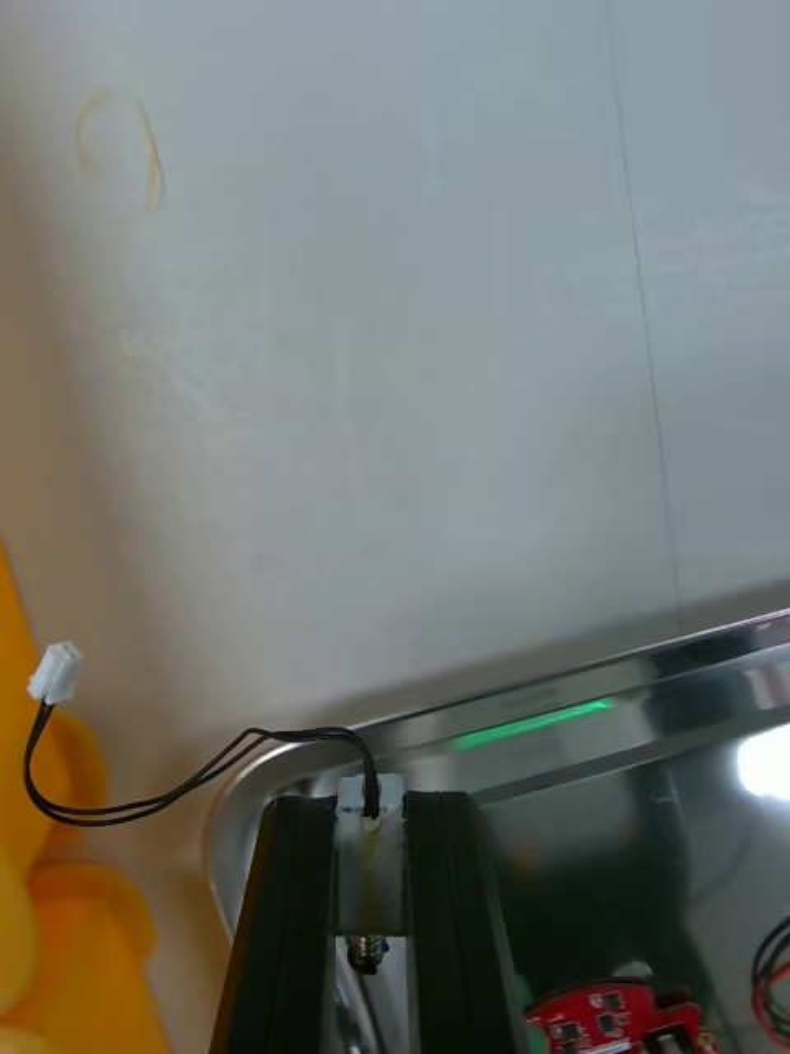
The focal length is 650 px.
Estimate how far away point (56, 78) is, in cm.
17.7
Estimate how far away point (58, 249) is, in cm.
18.5
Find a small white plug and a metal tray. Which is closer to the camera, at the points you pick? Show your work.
Small white plug: at (58, 671), depth ~ 18.9 cm
Metal tray: at (642, 799), depth ~ 22.9 cm
Compare the depths: 18.9 < 22.9
Closer to the camera: small white plug
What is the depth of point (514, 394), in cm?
20.1
